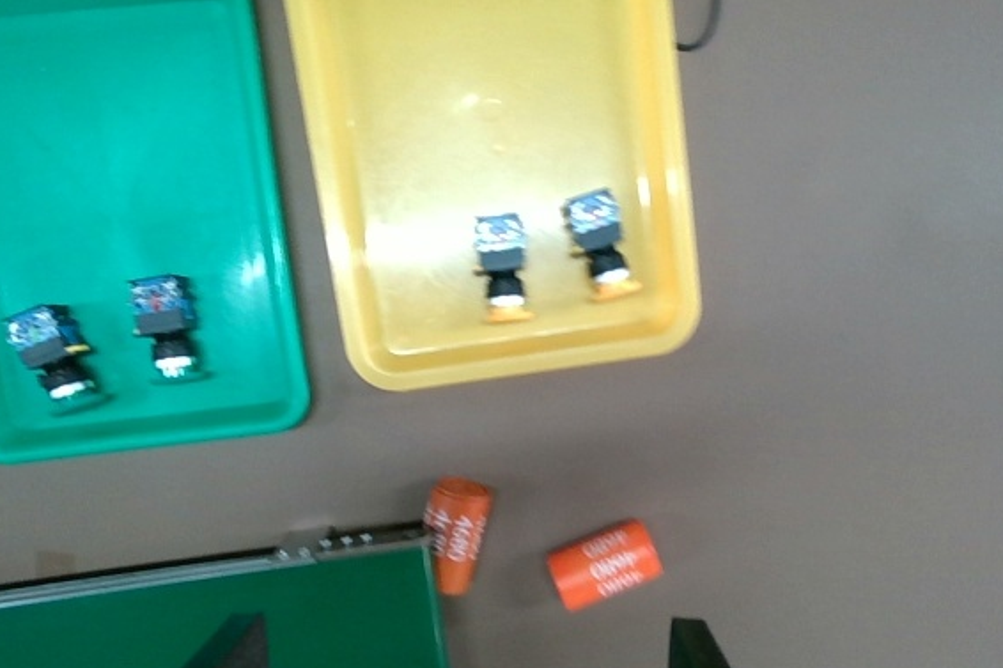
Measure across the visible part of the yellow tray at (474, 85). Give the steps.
Physical span ≈ 26.4 cm
Edges: (316, 176), (682, 139)
Span in the image = √((682 - 316)² + (176 - 139)²) = 368 px
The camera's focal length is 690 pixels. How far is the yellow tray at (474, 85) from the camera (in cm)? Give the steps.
Depth = focal length · physical span / span in the image = 690 · 26.4 / 368 = 49.5 cm
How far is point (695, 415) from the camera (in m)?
0.556
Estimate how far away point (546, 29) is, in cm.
50.5
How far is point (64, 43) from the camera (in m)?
0.488
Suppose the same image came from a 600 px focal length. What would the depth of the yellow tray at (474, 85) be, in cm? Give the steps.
Depth = focal length · physical span / span in the image = 600 · 26.4 / 368 = 43.0 cm
